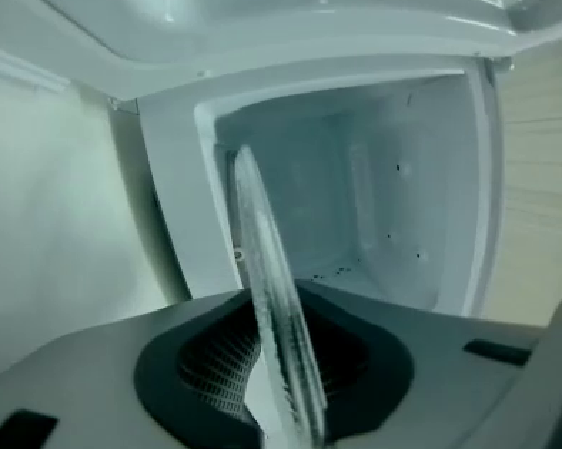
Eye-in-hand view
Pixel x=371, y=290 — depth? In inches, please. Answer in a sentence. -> Pixel x=371, y=290 sits 13.4 in from the camera.
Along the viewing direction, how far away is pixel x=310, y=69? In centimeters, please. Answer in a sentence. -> The depth of pixel x=310, y=69 is 8.2 cm.
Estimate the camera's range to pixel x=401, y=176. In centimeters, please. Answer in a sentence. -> From the lens, pixel x=401, y=176 is about 22.6 cm away.
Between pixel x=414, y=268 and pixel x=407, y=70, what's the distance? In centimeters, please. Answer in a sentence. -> Between pixel x=414, y=268 and pixel x=407, y=70, the distance is 23.9 cm.
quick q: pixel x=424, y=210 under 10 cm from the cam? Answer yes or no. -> no
